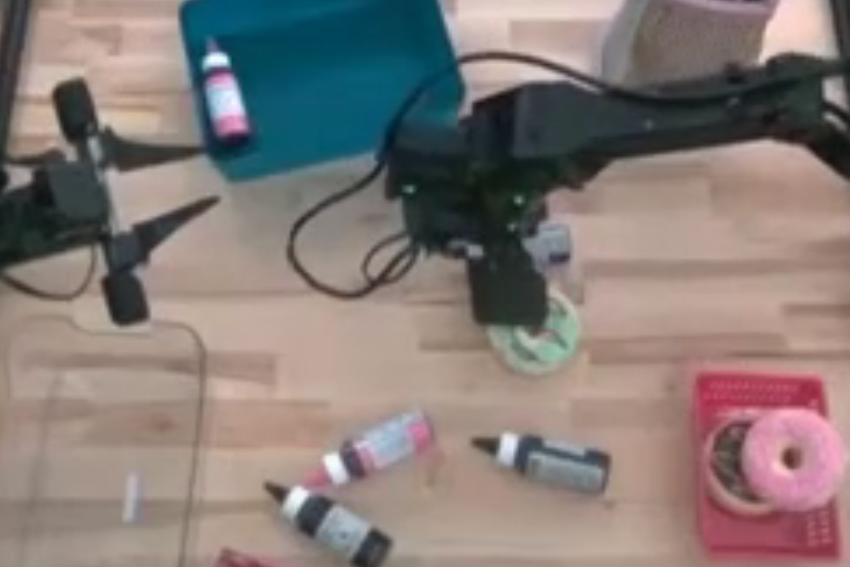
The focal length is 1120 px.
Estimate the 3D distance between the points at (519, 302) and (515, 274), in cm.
2.4
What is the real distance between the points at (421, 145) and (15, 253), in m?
0.31
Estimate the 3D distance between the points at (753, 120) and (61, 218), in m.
0.46
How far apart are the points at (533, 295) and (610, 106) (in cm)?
22.1
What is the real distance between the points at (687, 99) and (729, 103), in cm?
2.9
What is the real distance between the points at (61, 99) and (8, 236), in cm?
10.7
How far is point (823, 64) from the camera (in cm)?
71.3
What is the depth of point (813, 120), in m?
0.69
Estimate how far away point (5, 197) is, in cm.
81.7
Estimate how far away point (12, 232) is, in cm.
80.7
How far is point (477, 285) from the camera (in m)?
0.93
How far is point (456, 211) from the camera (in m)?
0.92
